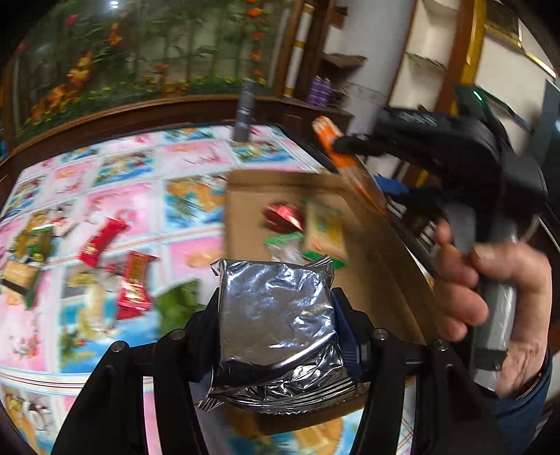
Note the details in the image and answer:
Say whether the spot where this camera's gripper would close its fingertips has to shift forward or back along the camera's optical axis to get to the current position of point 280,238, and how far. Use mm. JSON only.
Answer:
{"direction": "forward", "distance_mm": 98}

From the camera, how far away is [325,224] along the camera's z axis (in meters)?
0.252

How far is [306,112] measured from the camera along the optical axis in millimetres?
1256

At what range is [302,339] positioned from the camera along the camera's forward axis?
8.6 cm

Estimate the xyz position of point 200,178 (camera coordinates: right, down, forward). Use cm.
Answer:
(-12.6, -9.1, 32.2)

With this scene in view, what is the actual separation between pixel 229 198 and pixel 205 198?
34 mm

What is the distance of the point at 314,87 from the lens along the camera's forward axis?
3.900 ft

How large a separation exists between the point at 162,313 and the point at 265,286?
9.9 centimetres

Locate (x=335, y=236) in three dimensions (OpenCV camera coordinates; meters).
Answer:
(0.064, 0.001, 0.242)

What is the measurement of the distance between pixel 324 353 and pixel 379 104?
5.371ft

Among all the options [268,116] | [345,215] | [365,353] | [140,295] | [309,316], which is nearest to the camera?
[365,353]

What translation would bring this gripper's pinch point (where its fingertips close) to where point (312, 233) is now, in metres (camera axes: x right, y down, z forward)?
(0.036, -0.036, 0.101)

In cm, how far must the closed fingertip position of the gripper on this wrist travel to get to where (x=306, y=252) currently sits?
9.1

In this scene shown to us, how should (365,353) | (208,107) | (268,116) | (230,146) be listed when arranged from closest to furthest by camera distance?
1. (365,353)
2. (230,146)
3. (208,107)
4. (268,116)

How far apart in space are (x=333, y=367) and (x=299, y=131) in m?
1.489

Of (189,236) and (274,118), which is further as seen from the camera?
(274,118)

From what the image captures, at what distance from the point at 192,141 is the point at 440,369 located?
0.523m

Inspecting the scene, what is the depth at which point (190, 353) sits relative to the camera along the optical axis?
6.7 cm

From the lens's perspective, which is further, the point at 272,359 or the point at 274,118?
the point at 274,118

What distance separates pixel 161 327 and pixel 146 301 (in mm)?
40

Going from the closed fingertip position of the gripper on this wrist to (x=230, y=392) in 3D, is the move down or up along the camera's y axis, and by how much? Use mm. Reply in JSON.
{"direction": "down", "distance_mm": 31}

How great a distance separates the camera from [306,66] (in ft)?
3.844

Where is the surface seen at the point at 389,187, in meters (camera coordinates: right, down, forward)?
(0.106, -0.047, 0.186)

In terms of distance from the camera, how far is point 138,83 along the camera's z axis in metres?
0.754

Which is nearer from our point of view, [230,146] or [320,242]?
[320,242]

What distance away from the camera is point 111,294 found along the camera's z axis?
6.20 inches

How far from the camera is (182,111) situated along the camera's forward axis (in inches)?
38.02
